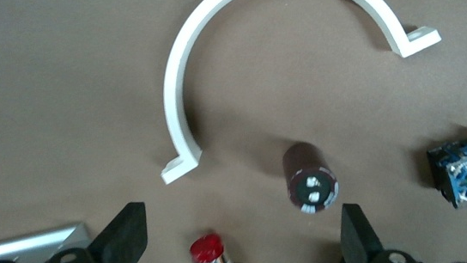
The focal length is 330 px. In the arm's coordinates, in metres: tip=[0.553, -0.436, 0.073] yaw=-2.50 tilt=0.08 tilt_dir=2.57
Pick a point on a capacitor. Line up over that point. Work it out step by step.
Capacitor: at (312, 185)
Spot straight below the gripper: (248, 171)
Error right in the picture ~ 0.039 m
Error up in the picture ~ 0.008 m, ignoring height (the point only appears below the landing spot because of the viewpoint)
Picture right, in the arm's axes = (cos(yaw), sin(yaw)) = (cos(-2.50), sin(-2.50)) = (-0.801, -0.598)
Picture up, in the arm's axes = (-sin(yaw), cos(yaw)) = (0.598, -0.801)
Move = error right * picture right + error up * picture up = 0.039 * (-0.801, -0.598) + 0.008 * (0.598, -0.801) = (-0.026, -0.030) m
Goal = tip + move = (0.553, -0.436) + (-0.026, -0.030) = (0.527, -0.466) m
Distance to move = sqrt((-0.026)**2 + (-0.030)**2) = 0.040 m
Lined up before moving (within 0.02 m)? 0.040 >= 0.02, so no
